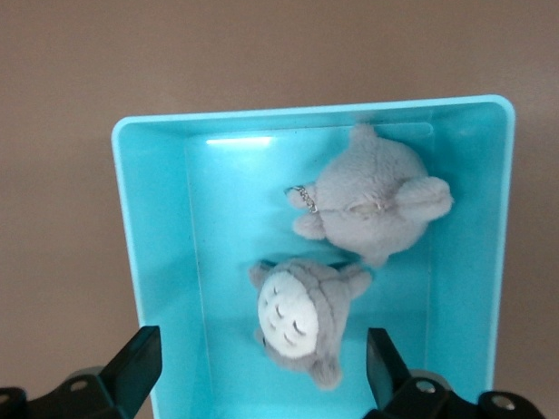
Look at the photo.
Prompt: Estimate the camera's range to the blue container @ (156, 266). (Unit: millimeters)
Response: approximately 266 millimeters

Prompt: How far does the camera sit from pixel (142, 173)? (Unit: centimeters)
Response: approximately 25.0 centimeters

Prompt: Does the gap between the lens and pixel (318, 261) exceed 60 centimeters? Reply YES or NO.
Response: NO

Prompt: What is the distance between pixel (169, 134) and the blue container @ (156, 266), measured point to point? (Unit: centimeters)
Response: approximately 10.5 centimeters

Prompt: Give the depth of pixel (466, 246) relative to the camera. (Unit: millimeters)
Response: approximately 256 millimeters

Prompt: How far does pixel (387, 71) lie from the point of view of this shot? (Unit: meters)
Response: approximately 0.294 meters

